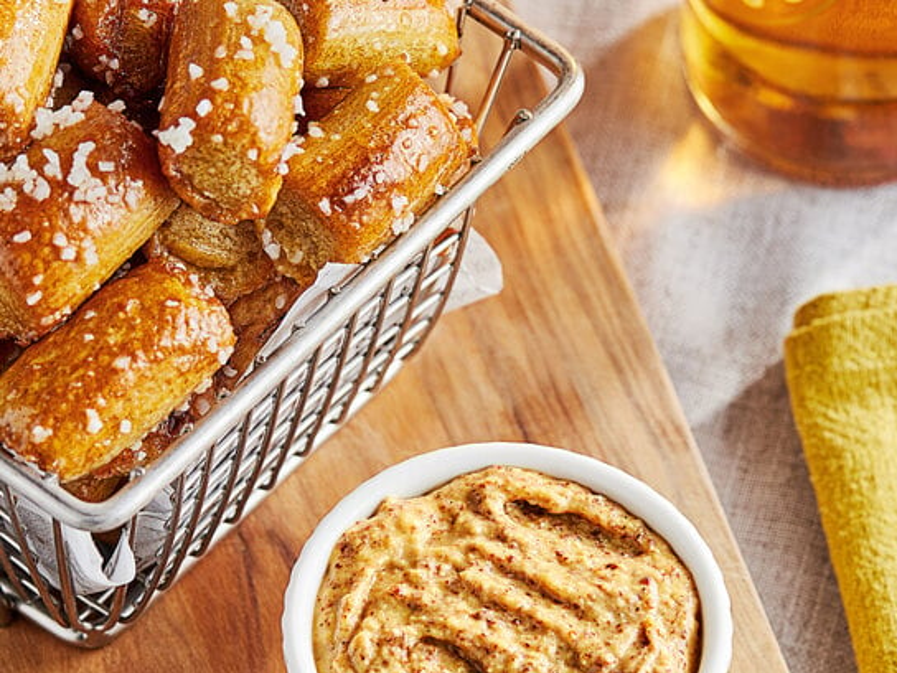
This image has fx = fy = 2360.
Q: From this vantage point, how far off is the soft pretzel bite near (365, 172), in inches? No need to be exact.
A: 15
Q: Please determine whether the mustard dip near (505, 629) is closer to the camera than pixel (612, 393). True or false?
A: True.
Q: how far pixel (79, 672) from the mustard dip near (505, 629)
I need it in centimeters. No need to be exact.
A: 9
